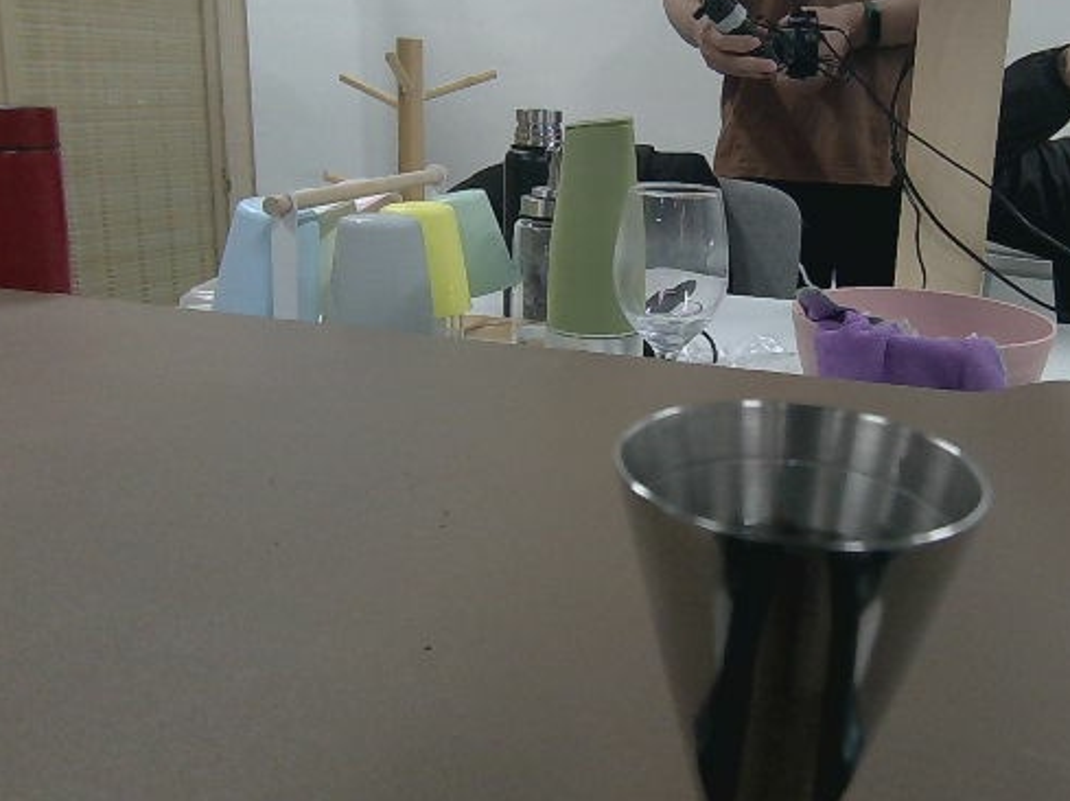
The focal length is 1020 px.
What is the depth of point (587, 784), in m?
0.238
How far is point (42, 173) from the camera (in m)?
0.723
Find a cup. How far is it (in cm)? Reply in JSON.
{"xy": [747, 500], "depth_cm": 15.5}
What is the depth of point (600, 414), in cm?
49.2
